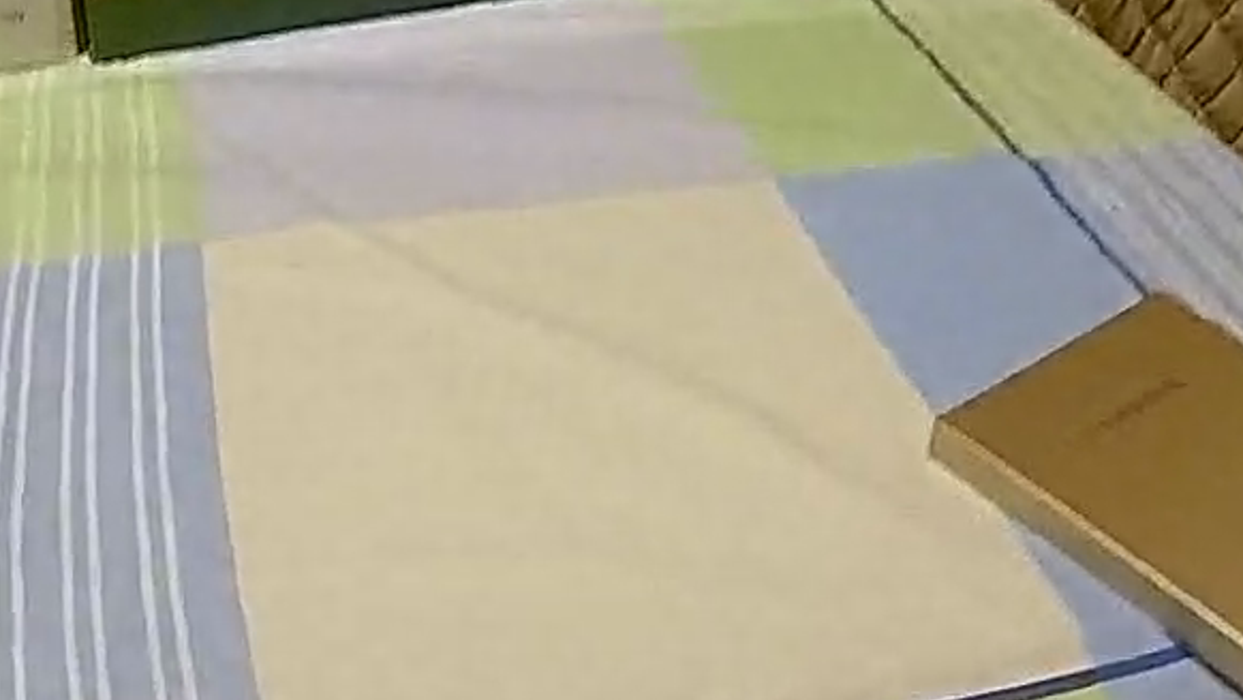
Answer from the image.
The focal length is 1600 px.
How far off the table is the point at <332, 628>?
Approx. 0.0 inches.
